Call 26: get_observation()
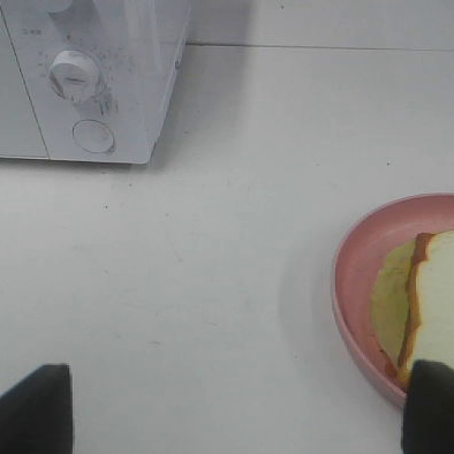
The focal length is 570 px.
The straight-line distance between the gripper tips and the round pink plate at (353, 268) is 33.0 centimetres.
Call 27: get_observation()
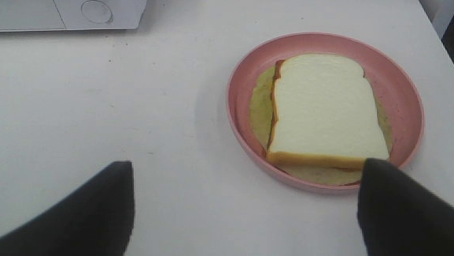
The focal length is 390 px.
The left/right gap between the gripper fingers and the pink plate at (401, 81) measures 18.1 centimetres to the right.
